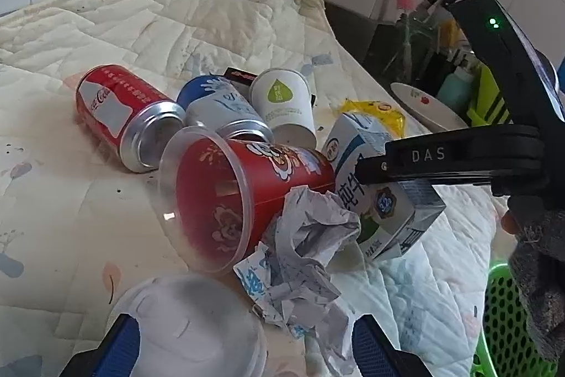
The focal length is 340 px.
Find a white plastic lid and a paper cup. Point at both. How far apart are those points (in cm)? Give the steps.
White plastic lid: at (198, 368), depth ≈ 16.5 cm
Paper cup: at (204, 223), depth ≈ 23.6 cm
Offset in the image plane ≈ 7.6 cm
Depth offset = 23.6 - 16.5 = 7.1 cm
Distance = sqrt(offset in the image plane^2 + depth offset^2) = sqrt(7.6^2 + 7.1^2) = 10.4 cm
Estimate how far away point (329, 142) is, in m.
0.27
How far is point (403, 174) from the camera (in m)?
0.16
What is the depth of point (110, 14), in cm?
31.5
